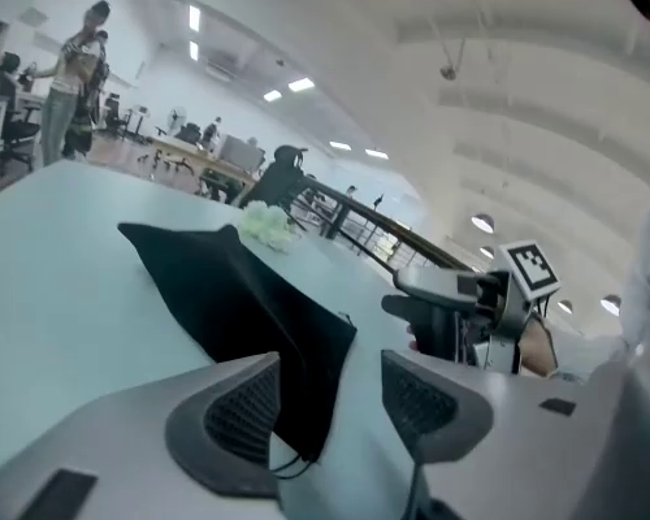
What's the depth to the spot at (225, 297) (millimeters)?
Depth: 242mm.
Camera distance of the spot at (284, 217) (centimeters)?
The spot at (284, 217) sits about 50.2cm away.
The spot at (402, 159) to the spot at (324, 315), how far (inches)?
Close to 149.2in.
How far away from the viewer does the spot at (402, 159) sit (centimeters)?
It's about 324.4cm away.
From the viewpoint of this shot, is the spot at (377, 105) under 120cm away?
no
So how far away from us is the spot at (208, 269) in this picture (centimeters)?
I'd say 26.4cm.
